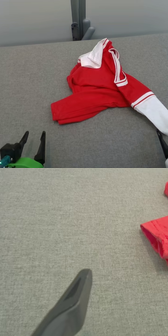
closest between the surface at column 5, row 302 and the surface at column 5, row 260: The surface at column 5, row 302.
straight-line distance the surface at column 153, row 300 to the surface at column 138, row 188: 19.0 cm.
the surface at column 61, row 319 → the surface at column 28, row 303 length: 9.0 cm.
the surface at column 138, row 188 vs the surface at column 153, row 300 farther: The surface at column 138, row 188.
viewer distance to the surface at column 125, row 335: 13.8 cm.
distance camera to the surface at column 61, row 319: 7.5 cm.
